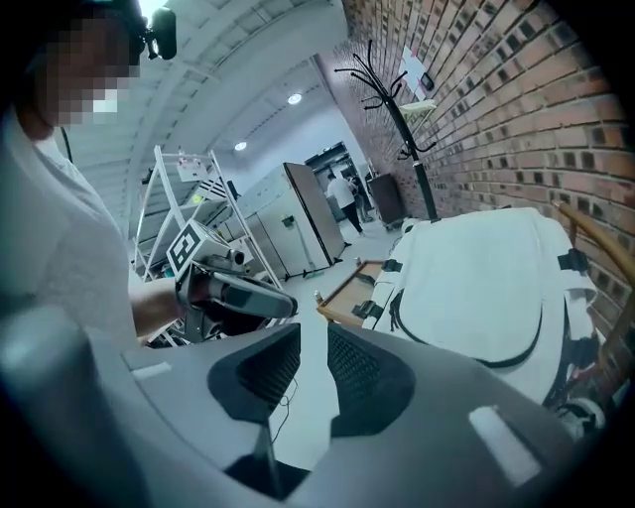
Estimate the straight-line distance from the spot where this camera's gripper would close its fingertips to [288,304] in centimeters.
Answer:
5.2

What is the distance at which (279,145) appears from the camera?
5.063 metres

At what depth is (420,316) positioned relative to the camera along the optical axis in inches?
7.86

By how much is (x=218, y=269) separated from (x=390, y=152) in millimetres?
2624

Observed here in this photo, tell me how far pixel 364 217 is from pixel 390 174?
186.3 centimetres

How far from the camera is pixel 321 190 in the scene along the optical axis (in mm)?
2826

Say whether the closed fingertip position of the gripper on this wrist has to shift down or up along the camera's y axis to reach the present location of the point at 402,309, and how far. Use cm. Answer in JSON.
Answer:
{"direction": "down", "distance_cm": 4.8}

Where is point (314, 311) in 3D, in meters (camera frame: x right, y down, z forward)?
(-0.029, 0.642, 1.550)

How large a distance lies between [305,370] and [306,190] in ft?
7.715

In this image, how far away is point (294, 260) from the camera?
260.4 cm

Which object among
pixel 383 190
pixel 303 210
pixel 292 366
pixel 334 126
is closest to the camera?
pixel 292 366

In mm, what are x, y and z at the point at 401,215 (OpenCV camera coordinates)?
(1584, -674, 2542)

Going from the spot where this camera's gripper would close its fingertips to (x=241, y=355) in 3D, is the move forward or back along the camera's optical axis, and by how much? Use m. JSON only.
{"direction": "back", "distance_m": 0.050}

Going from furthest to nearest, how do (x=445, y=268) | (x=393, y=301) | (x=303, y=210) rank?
1. (x=303, y=210)
2. (x=393, y=301)
3. (x=445, y=268)

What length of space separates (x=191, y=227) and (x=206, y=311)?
109 millimetres

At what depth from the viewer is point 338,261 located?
252.4 cm

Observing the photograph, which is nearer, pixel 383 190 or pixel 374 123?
pixel 374 123

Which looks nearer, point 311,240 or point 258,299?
point 258,299

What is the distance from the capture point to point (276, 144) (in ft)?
16.595

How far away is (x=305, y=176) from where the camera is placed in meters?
2.433

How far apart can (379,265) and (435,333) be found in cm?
38.9

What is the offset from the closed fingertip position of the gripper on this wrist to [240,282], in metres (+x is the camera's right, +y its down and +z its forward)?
(-0.076, -0.020, 0.044)

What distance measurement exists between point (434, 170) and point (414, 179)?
58.0 centimetres

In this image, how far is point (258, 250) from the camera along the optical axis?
1425mm

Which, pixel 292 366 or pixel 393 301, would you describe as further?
pixel 393 301

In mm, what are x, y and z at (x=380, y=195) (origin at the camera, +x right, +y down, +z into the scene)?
(1175, -1030, 2540)

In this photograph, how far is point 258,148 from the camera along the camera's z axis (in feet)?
17.087
